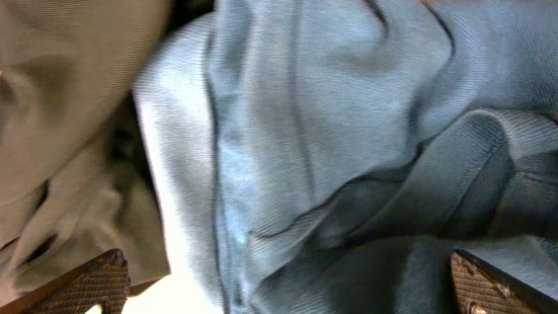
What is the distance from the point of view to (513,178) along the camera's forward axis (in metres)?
0.13

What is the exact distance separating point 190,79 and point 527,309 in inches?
5.28

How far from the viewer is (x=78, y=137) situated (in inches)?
5.84

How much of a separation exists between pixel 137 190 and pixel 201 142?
5.5 centimetres

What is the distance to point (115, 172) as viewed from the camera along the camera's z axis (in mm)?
173

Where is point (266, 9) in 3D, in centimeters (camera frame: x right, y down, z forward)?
(-0.4, -5.3, 11.8)

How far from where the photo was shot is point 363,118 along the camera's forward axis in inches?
4.99

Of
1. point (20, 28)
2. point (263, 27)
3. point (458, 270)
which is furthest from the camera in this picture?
point (20, 28)

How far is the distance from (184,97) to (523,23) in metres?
0.14

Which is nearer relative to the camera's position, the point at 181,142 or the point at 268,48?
the point at 268,48

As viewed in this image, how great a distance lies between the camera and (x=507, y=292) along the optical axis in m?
0.07

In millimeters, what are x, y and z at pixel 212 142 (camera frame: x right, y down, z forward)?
(-32, -7, 160)

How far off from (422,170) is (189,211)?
0.12 meters

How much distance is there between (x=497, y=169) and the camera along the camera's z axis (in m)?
0.14

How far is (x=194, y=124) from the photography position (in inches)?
6.16

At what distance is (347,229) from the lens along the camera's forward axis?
0.14m

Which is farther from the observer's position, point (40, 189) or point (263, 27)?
point (40, 189)

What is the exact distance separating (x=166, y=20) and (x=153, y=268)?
14.4 centimetres

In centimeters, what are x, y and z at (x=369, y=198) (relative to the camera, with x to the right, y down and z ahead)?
(3.9, 1.8, 14.1)

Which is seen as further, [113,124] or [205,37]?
[113,124]

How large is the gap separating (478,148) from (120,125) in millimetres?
170

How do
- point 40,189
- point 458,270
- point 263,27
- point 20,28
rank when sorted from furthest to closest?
point 40,189, point 20,28, point 263,27, point 458,270

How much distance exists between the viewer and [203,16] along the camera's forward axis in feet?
0.45
